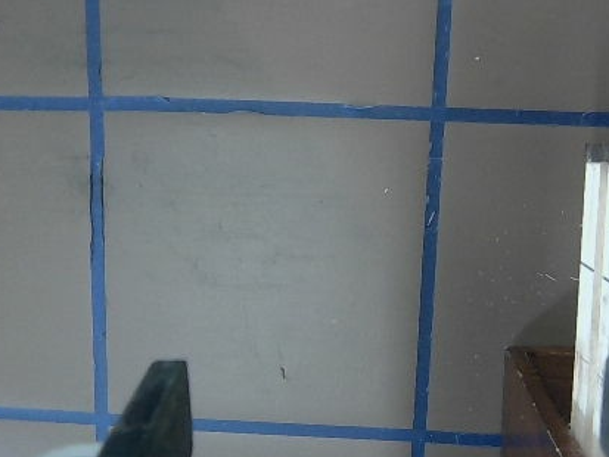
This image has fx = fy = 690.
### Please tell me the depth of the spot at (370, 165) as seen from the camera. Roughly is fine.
approximately 19 in

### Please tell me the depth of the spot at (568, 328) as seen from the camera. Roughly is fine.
approximately 19 in

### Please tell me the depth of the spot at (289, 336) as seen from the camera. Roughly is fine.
approximately 20 in

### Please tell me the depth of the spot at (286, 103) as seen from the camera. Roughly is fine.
approximately 19 in

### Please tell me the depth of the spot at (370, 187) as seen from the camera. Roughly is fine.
approximately 19 in

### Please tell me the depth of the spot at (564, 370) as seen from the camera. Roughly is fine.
approximately 18 in

